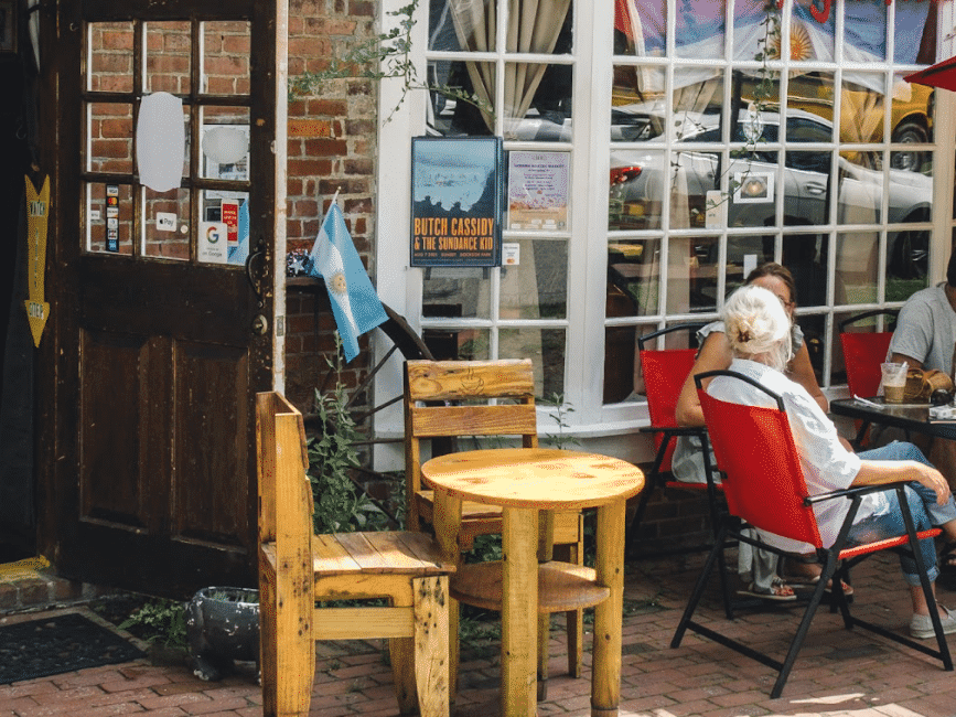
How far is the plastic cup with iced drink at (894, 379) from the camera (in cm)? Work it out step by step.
Edges: (895, 361), (893, 403)
Actual size ≈ 16.5 cm
Size in pixels = √((895 - 893)² + (403 - 361)²) = 42 px
Focal length ≈ 1670 px
Depth = focal length · actual size / size in pixels = 1670 · 16.5 / 42 = 656.1 cm
